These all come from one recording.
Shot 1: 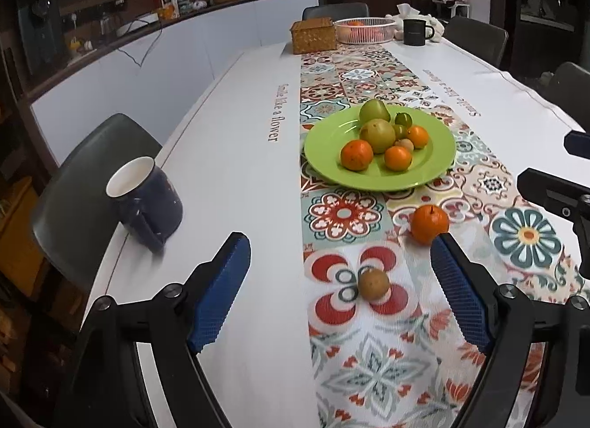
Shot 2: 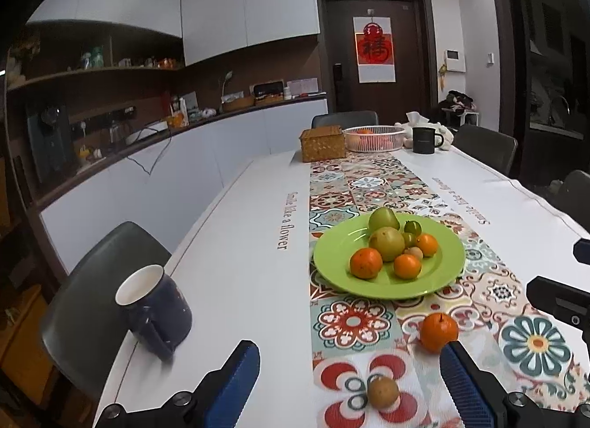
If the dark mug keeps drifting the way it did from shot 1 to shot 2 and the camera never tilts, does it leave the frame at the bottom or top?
bottom
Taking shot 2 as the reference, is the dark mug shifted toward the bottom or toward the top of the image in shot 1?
toward the top
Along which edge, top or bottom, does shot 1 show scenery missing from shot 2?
bottom
